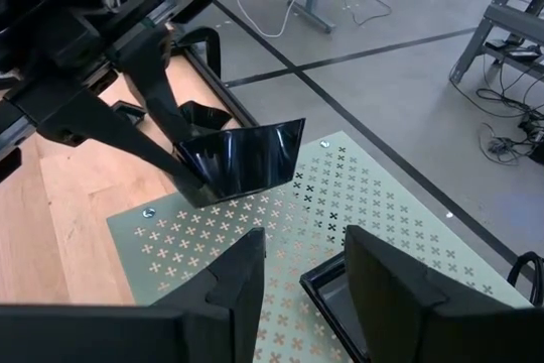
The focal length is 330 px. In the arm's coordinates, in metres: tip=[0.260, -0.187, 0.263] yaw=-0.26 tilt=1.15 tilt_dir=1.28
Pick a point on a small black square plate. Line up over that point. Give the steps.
Small black square plate: pixel (244, 155)
Going straight down, the gripper lands at: (274, 352)
Gap right in the picture: about -0.024 m
Gap up in the picture: about 0.081 m
Picture right, in the arm's axes = (cos(yaw), sin(yaw)) = (cos(-0.26), sin(-0.26)) = (0.966, -0.257)
Picture up, in the arm's axes = (-sin(yaw), cos(yaw)) = (0.257, 0.966)
Move = gap right * picture right + gap up * picture up = -0.024 * (0.966, -0.257) + 0.081 * (0.257, 0.966) = (-0.002, 0.084) m
Target = tip + move = (0.260, -0.187) + (-0.002, 0.084) = (0.258, -0.103) m
Distance to move = sqrt((-0.002)^2 + 0.084^2) = 0.084 m
Lined up to begin with (within 0.02 m)? 0.084 >= 0.02, so no
